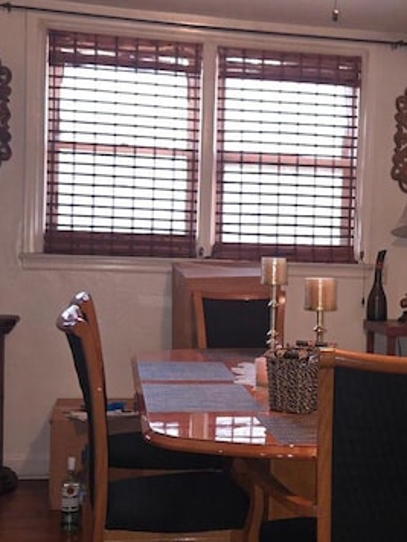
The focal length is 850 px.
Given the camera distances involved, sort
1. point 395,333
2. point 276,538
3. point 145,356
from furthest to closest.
point 395,333, point 145,356, point 276,538

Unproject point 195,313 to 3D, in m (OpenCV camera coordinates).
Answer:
(-0.03, 0.19, 3.84)

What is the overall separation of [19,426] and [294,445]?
291 cm

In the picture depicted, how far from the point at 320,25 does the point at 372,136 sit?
25.7 inches

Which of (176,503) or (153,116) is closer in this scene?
(176,503)

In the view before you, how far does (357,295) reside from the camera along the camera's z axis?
4.71 metres

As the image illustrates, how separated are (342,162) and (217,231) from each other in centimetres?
80

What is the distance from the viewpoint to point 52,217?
4.61m

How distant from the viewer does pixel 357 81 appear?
473 cm

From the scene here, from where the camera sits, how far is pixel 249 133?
4.68 metres

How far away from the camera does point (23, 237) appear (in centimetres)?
455

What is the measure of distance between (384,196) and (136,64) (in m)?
1.51

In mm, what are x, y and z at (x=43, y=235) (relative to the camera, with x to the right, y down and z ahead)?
(-819, -176, 4594)

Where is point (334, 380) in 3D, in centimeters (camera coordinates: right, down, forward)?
(27, 23, 173)

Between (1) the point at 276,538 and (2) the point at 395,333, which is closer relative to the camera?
(1) the point at 276,538

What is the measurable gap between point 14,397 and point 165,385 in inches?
80.9

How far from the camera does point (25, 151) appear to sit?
4528mm

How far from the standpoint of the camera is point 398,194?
187 inches

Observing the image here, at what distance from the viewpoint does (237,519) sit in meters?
2.38

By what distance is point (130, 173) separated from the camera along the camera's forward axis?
462 centimetres

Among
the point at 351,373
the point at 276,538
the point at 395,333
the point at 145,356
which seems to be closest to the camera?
the point at 351,373

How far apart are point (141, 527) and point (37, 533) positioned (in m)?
1.47

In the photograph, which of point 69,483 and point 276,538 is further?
point 69,483
